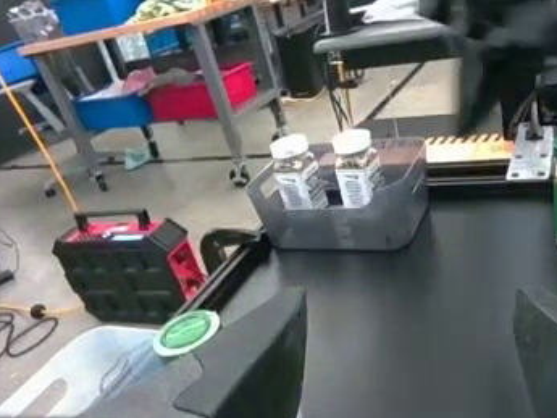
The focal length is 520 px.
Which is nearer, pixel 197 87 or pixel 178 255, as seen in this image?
pixel 178 255

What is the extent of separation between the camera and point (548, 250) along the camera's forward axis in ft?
1.58

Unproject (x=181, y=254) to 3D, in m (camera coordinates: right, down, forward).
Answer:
(-0.346, 0.167, 2.007)

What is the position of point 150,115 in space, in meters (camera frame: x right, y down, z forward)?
(-0.789, -0.594, 3.502)

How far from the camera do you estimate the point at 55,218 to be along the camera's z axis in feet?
12.00

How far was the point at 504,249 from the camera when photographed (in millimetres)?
507

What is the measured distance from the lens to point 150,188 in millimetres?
3690

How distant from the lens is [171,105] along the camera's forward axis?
11.098 feet

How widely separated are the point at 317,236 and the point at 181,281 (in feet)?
4.83

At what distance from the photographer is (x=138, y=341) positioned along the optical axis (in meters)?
0.43

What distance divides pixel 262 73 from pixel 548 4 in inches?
136.38

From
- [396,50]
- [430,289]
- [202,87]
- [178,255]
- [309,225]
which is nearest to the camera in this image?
[430,289]

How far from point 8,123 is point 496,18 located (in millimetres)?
5364

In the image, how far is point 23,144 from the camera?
16.818ft

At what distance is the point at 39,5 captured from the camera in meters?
3.35

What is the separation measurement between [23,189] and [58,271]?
1808 millimetres

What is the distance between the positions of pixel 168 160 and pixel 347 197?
359.5 centimetres

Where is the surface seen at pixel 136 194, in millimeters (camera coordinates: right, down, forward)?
(-911, -94, 3633)

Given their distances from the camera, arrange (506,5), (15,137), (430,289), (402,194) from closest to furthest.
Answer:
(506,5) → (430,289) → (402,194) → (15,137)

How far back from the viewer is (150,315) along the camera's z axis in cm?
216.8

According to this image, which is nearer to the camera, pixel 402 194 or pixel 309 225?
pixel 402 194

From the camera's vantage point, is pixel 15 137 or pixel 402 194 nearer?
pixel 402 194

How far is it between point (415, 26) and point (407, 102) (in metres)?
2.95
